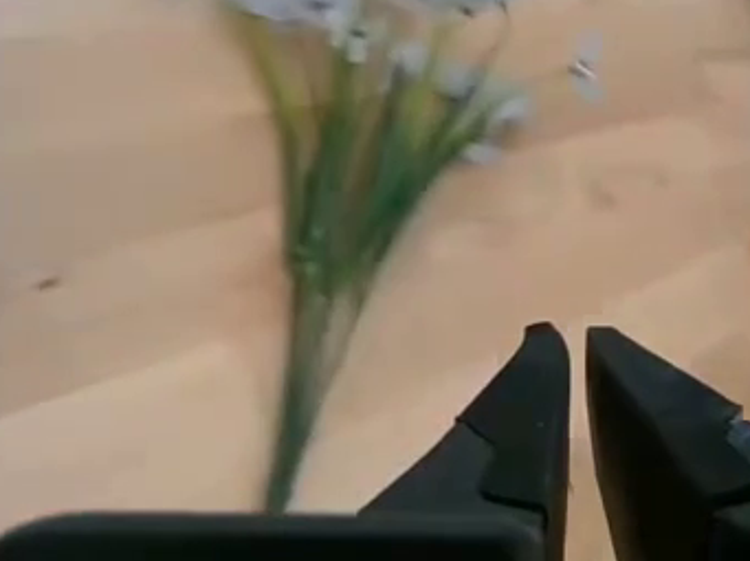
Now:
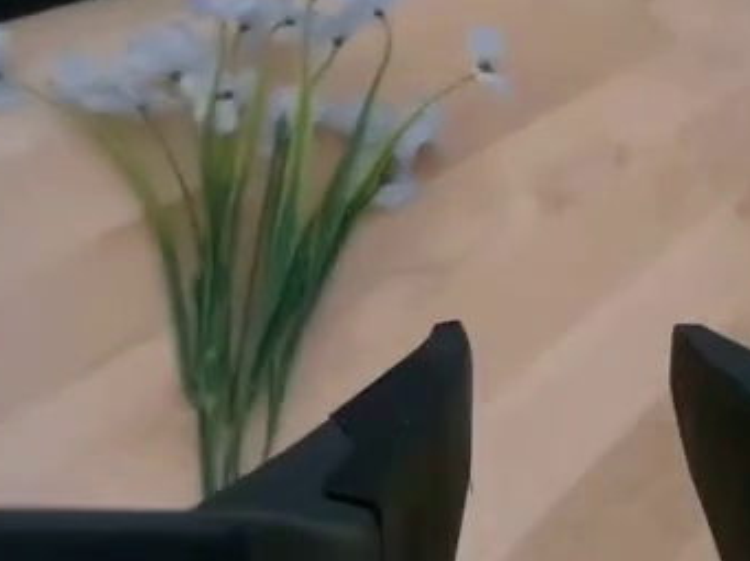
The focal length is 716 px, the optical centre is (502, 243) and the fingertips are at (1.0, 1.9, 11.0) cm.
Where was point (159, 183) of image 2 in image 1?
[291, 88]
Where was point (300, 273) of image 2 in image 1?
[405, 192]
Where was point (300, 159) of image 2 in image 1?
[419, 99]
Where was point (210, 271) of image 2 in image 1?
[325, 169]
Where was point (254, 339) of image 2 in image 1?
[353, 234]
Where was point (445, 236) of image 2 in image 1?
[513, 200]
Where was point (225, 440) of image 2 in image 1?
[317, 306]
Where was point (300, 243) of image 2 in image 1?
[409, 166]
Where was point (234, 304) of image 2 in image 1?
[340, 200]
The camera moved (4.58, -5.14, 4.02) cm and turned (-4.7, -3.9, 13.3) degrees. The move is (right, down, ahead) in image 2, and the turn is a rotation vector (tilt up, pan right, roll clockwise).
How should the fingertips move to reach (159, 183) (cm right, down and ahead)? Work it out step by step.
In image 1: (291, 88)
Lens distortion: small
Corrected for the turn = (291, 88) rotated by (4.7, 3.9, -13.3) degrees = (303, 77)
Parallax in x = 303 - 159 = 144 px
Pixels from centre = 303 - 502 = -199 px
Depth = (focal length * move right - pixels from centre * move ahead) / parallax = (716 * 4.58 - (-199) * 4.02) / 144 = (3279.28 - (-799.98)) / 144 = 4079.26 / 144 = 28.3 cm
Right of the camera = (x - centre x) * depth / focal length = (159 - 502) * 28.3 / 716 = -13.6 cm
Down from the camera = (y - centre y) * depth / focal length = (183 - 243) * 28.3 / 716 = -2.4 cm
From the fingertips = (right, down, depth) - fingertips = (-13.6, -2.4, 28.3) - (1.0, 1.9, 11.0) = (-14.6, -4.3, 17.3) cm
Between the fingers? no
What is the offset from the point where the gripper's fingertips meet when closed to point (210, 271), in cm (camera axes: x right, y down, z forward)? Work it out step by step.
In image 1: (325, 169)
Lens distortion: small
Corrected for the turn = (325, 169) rotated by (4.7, 3.9, -13.3) degrees = (355, 148)
Parallax in x = 355 - 210 = 145 px
Pixels from centre = 355 - 502 = -147 px
Depth = (focal length * move right - pixels from centre * move ahead) / parallax = (716 * 4.58 - (-147) * 4.02) / 145 = (3279.28 - (-590.94)) / 145 = 3870.22 / 145 = 26.7 cm
Right of the camera = (x - centre x) * depth / focal length = (210 - 502) * 26.7 / 716 = -10.9 cm
Down from the camera = (y - centre y) * depth / focal length = (271 - 243) * 26.7 / 716 = 1.0 cm
From the fingertips = (right, down, depth) - fingertips = (-10.9, 1.0, 26.7) - (1.0, 1.9, 11.0) = (-11.9, -0.9, 15.7) cm
Between the fingers? no
